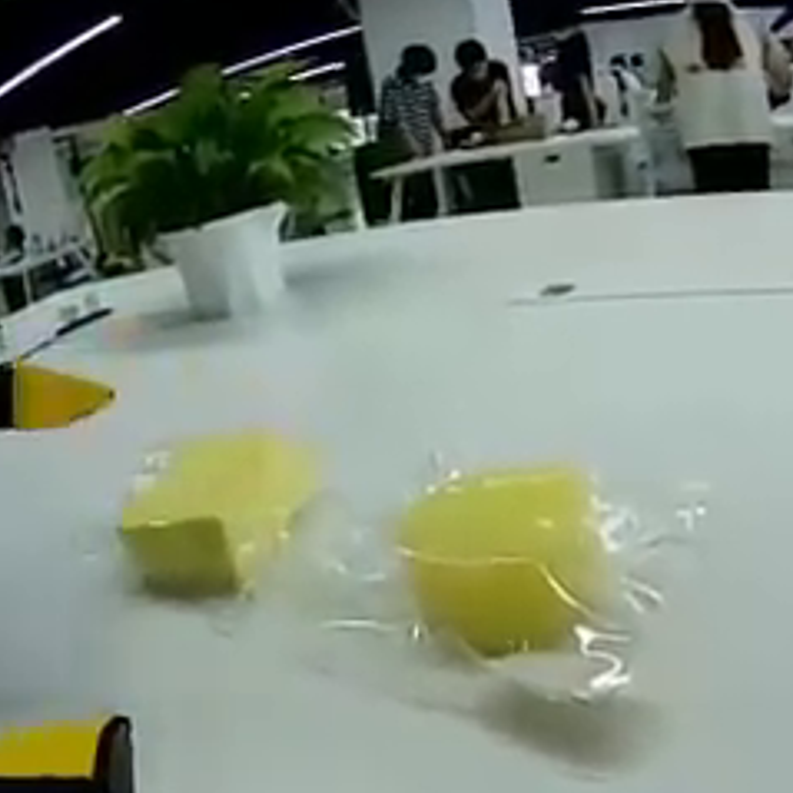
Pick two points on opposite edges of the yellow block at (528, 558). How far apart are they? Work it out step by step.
True span ≈ 7.3 cm
Edges: (412, 584), (600, 543)
Span in pixels = √((600 − 412)² + (584 − 543)²) = 192 px
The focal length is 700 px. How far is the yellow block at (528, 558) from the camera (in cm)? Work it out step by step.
Depth = focal length × true span ÷ span in pixels = 700 × 7.3 ÷ 192 = 26.6 cm
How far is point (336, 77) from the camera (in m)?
5.654
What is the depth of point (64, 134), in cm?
513.9
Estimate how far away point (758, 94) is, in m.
2.397
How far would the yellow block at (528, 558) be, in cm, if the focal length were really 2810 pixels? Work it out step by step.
Depth = focal length × true span ÷ span in pixels = 2810 × 7.3 ÷ 192 = 106.8 cm
